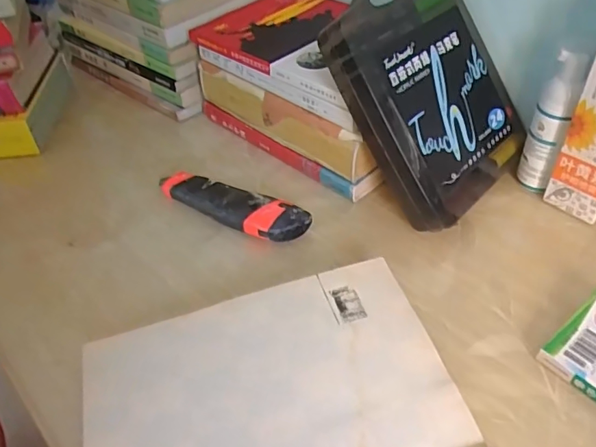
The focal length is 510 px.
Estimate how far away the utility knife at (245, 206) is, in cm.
43.4
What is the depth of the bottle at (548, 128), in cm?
40.4
